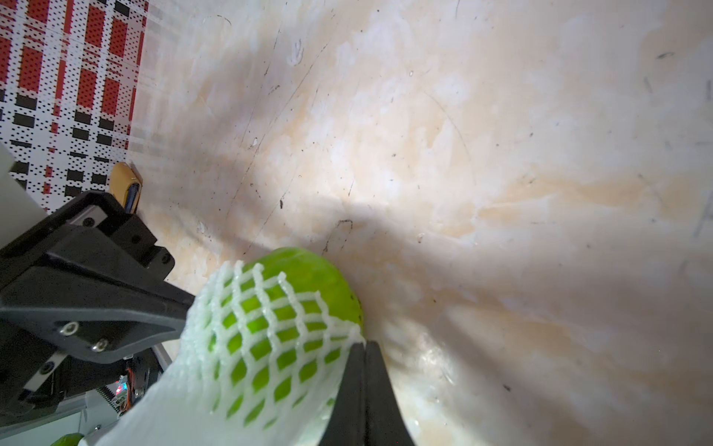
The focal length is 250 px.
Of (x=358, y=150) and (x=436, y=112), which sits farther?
(x=358, y=150)

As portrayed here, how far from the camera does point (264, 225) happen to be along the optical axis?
0.203m

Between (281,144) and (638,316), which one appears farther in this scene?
(281,144)

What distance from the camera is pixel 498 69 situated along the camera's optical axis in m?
0.108

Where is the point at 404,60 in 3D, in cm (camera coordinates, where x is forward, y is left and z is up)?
(13.7, -2.5, 8.1)

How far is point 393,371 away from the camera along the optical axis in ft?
0.421

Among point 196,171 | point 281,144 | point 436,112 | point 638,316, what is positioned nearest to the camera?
point 638,316

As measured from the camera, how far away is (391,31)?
0.469 feet

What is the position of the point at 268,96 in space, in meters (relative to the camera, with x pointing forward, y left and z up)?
(0.214, 0.077, 0.098)

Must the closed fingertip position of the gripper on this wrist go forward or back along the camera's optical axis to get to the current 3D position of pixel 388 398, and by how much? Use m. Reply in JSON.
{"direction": "back", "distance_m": 0.026}

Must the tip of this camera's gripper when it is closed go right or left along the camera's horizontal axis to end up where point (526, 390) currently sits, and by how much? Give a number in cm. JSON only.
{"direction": "right", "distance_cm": 6.3}

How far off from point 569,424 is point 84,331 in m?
0.224

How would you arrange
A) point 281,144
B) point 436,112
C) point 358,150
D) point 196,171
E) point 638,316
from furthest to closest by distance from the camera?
point 196,171 > point 281,144 > point 358,150 > point 436,112 > point 638,316

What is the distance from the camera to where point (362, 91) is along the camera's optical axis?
152 mm

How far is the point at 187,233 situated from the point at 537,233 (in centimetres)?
33.9

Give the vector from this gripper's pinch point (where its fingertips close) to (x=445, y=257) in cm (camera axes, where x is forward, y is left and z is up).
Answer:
(2.1, -3.9, 3.4)

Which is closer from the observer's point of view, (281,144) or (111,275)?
(111,275)

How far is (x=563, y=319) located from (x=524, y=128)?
69mm

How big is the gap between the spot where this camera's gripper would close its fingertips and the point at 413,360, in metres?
0.040

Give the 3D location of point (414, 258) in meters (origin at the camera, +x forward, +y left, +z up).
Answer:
(0.125, -0.028, -0.018)

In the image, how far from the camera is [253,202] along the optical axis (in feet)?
0.708

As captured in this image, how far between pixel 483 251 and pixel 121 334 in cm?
20.1

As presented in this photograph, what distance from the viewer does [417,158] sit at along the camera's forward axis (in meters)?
0.127

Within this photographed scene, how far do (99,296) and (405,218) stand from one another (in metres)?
0.154

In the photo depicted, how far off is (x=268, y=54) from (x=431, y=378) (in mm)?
257

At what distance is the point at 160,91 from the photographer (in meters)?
0.409

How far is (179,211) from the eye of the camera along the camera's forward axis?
0.319 m
